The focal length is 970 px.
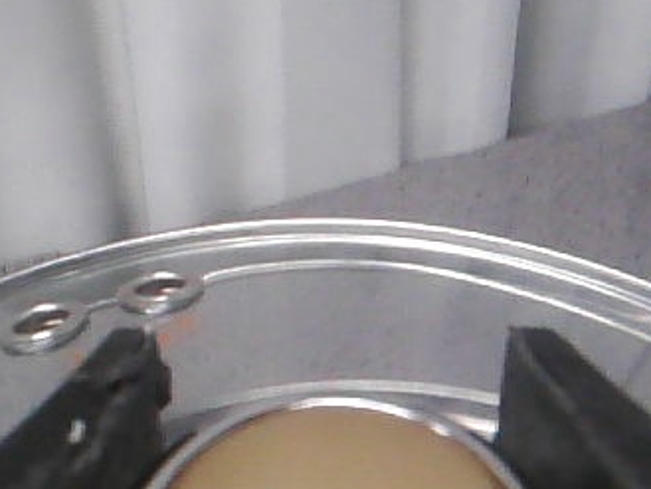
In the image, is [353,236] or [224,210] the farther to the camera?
[224,210]

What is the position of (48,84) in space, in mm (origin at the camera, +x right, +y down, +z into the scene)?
(-132, -76, 461)

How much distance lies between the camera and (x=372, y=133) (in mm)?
541

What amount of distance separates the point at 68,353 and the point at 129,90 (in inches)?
11.51

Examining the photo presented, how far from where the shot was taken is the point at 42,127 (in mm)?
471

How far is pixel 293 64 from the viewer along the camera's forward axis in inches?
19.19

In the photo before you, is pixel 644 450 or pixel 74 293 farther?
pixel 74 293

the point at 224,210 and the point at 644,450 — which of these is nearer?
the point at 644,450

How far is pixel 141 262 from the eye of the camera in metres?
0.23

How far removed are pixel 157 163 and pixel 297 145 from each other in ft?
0.25

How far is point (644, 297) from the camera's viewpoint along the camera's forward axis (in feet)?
0.77

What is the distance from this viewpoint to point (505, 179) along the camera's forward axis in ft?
1.83

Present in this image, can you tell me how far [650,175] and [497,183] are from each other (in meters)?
0.09

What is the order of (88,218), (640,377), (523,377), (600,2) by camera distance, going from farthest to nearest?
1. (600,2)
2. (88,218)
3. (640,377)
4. (523,377)

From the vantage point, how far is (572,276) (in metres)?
0.24

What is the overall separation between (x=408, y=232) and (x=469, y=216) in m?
0.28

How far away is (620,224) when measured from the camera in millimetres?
520

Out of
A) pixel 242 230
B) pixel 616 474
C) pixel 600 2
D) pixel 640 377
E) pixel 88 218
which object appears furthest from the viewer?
pixel 600 2

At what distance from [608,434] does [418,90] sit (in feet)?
1.60

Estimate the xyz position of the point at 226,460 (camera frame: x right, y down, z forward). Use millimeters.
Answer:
(-9, 20, 94)

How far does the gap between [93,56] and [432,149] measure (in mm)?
212

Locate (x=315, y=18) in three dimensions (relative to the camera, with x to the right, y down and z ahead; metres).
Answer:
(-0.005, -0.112, 0.476)

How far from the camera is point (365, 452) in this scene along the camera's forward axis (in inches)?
3.72
